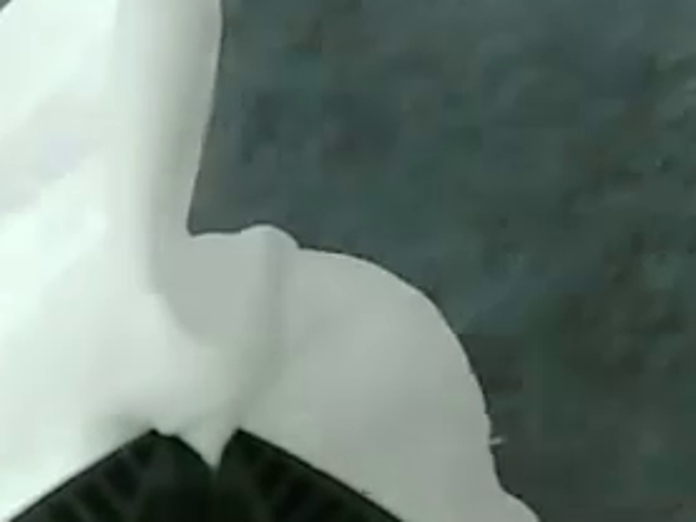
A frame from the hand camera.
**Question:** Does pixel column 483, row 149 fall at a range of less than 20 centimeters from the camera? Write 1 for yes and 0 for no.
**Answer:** 0

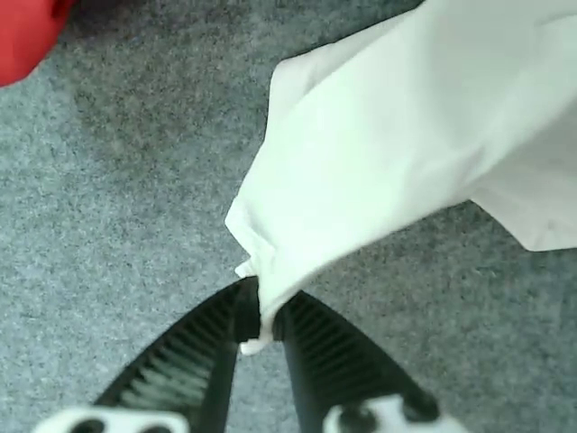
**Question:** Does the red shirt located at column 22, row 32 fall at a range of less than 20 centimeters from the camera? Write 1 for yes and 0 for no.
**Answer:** 1

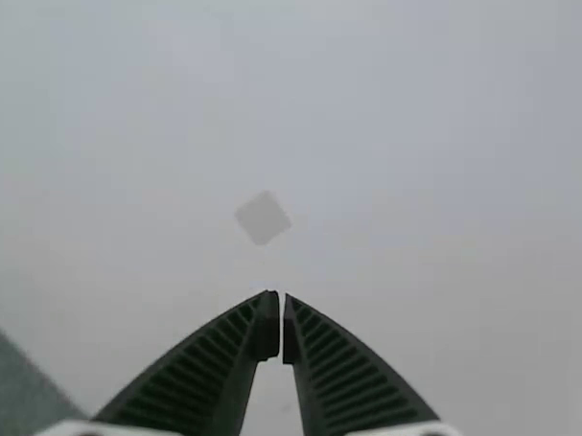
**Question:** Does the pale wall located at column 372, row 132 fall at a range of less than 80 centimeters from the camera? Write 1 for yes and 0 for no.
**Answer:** 1

